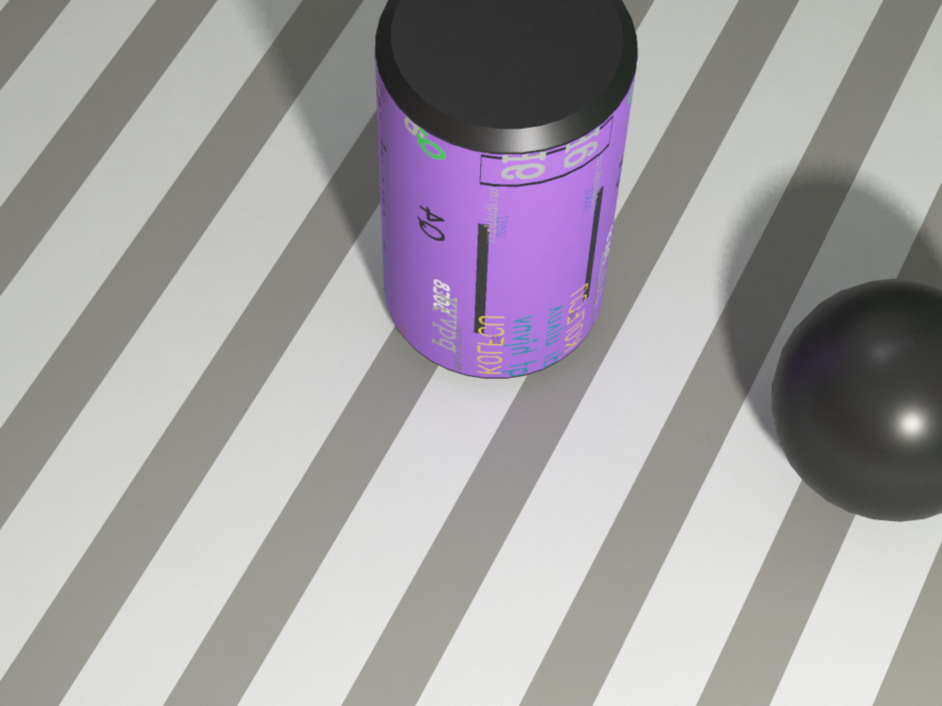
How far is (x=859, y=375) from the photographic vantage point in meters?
0.516

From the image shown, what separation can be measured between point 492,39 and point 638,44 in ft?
0.537

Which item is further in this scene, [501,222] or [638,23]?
[638,23]

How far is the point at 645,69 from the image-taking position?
64.2 cm

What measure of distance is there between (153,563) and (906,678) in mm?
210

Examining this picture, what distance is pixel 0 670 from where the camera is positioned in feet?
1.762

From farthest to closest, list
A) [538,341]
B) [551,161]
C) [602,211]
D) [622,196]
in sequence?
[622,196] → [538,341] → [602,211] → [551,161]

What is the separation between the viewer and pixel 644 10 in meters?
0.654

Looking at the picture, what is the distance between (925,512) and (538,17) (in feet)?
0.553

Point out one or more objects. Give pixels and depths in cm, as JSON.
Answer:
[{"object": "ball", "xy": [867, 400], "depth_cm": 51.5}]

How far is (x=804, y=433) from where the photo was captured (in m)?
0.528

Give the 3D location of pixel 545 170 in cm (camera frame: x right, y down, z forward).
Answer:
(1.9, -4.5, 49.0)

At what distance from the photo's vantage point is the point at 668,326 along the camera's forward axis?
594mm

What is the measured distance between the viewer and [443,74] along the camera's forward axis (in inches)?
19.17

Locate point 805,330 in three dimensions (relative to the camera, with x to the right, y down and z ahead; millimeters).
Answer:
(90, -6, 536)

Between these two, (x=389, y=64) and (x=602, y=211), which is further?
(x=602, y=211)

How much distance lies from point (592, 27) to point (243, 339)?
0.157 metres

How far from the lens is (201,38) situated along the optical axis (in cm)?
64.5
